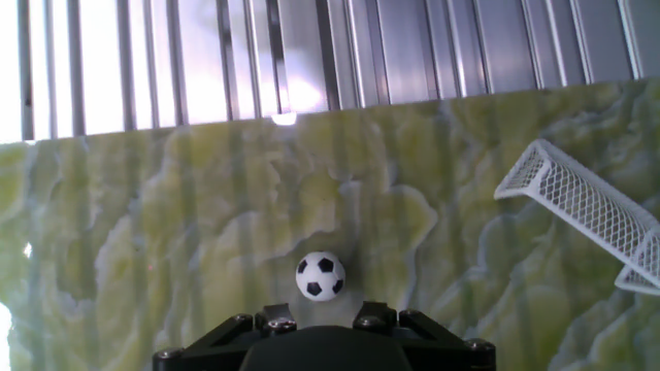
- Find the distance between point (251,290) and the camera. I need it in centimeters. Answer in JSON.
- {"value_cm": 35.0}
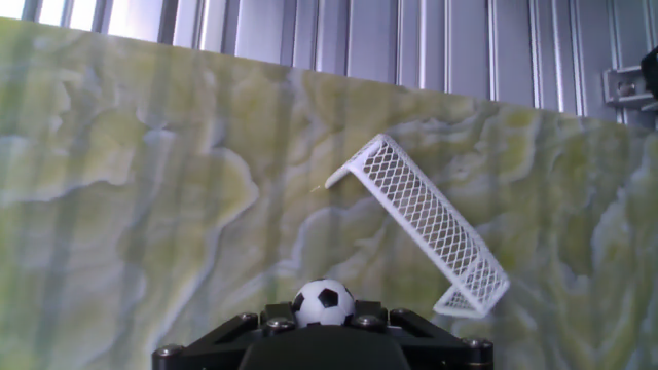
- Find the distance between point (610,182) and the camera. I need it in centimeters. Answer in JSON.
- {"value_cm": 37.1}
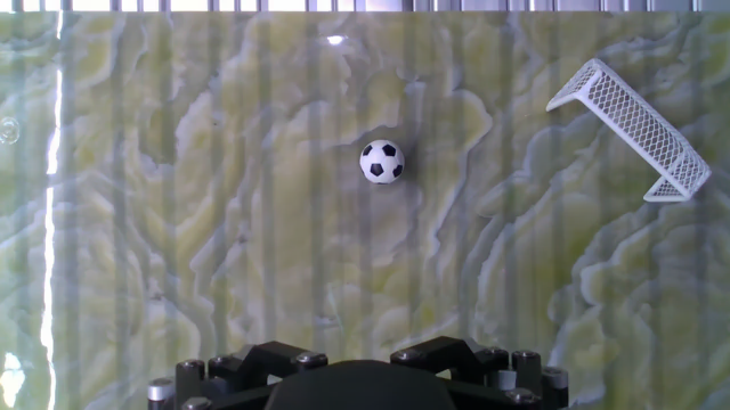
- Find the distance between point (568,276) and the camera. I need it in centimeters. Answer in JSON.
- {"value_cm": 43.0}
